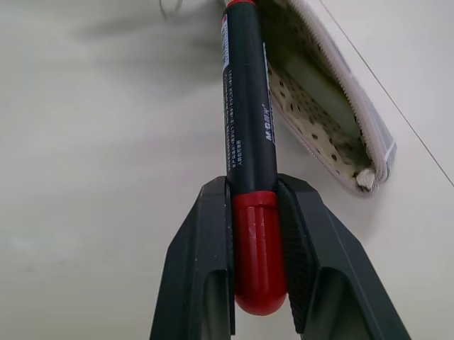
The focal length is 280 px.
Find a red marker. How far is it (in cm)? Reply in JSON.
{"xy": [260, 285], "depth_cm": 7.5}
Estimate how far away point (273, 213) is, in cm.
8.3
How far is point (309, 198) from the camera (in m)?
0.076
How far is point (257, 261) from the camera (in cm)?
7.7
